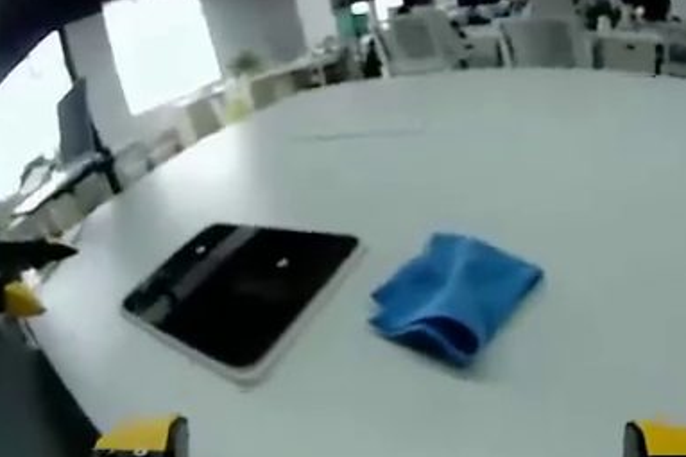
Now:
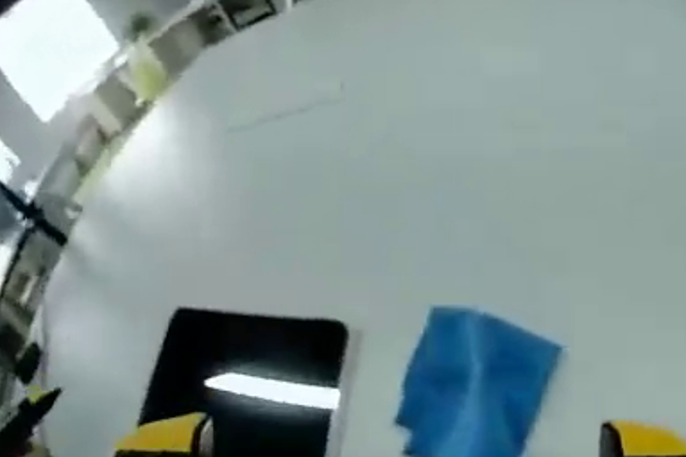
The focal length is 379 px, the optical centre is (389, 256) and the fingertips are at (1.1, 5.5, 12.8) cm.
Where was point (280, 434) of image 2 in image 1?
[256, 302]
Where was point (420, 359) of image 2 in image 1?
[410, 262]
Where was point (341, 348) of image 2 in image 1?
[346, 252]
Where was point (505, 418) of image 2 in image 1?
[479, 315]
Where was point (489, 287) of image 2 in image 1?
[491, 236]
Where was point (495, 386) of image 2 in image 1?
[473, 288]
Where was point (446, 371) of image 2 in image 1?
[430, 269]
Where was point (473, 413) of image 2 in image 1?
[445, 294]
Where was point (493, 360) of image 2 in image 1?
[475, 264]
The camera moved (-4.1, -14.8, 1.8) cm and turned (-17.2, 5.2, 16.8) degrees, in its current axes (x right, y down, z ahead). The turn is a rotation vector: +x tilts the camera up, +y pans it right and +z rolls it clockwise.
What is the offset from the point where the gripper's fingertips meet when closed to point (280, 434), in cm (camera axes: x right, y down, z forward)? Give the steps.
Match in image 1: (256, 302)
Lens distortion: too large to triangulate
Estimated depth ≈ 25.4 cm
Right of the camera ≈ -8.2 cm
Down from the camera ≈ 13.4 cm
From the fingertips = (right, down, depth) - fingertips = (-8.2, 13.4, 25.4) - (1.1, 5.5, 12.8) = (-9.3, 7.9, 12.6) cm
Between the fingers? no
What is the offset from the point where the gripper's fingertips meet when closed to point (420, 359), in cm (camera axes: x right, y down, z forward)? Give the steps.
Match in image 1: (410, 262)
Lens distortion: small
Without the rotation = (410, 262) rotated by (17.2, -5.2, -16.8) degrees = (360, 145)
Disparity in y = 145 - 359 = -214 px
Pixels from centre = 145 - 256 = -111 px
Depth = (focal length × move down - pixels from centre × move ahead) / disparity = (379 × (-14.8) - (-111) × 1.8) / (-214) = (-5609.2 - (-199.8)) / (-214) = -5409.4 / (-214) = 25.3 cm
Right of the camera ≈ 2.1 cm
Down from the camera ≈ 7.1 cm
From the fingertips = (right, down, depth) - fingertips = (2.1, 7.1, 25.3) - (1.1, 5.5, 12.8) = (1.0, 1.6, 12.5) cm
Between the fingers? no
